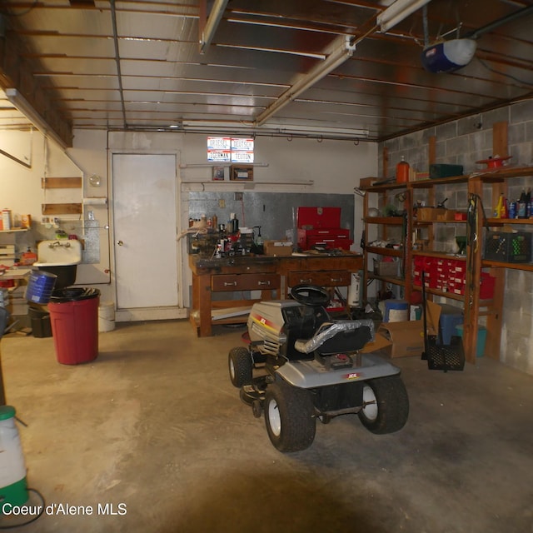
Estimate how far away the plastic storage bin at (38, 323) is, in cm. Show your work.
Opposite edges: (37, 304), (42, 338)
Real size ~ 40.8 cm
Apparent size = sqrt((42 - 37)**2 + (338 - 304)**2) = 34 px
Focal length ~ 420 px
Depth = focal length * real size / apparent size = 420 * 40.8 / 34 = 504.0 cm
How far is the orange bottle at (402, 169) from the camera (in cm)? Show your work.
Opposite edges: (402, 157), (401, 183)
Real size ~ 32.7 cm
Apparent size = sqrt((402 - 401)**2 + (183 - 157)**2) = 26 px
Depth = focal length * real size / apparent size = 420 * 32.7 / 26 = 528.2 cm
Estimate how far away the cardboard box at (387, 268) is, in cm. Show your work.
Opposite edges: (373, 267), (398, 267)
Real size ~ 34.5 cm
Apparent size = 398 - 373 = 25 px
Depth = focal length * real size / apparent size = 420 * 34.5 / 25 = 579.6 cm
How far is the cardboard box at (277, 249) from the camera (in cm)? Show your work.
Opposite edges: (263, 248), (292, 248)
Real size ~ 36.6 cm
Apparent size = 292 - 263 = 29 px
Depth = focal length * real size / apparent size = 420 * 36.6 / 29 = 530.1 cm
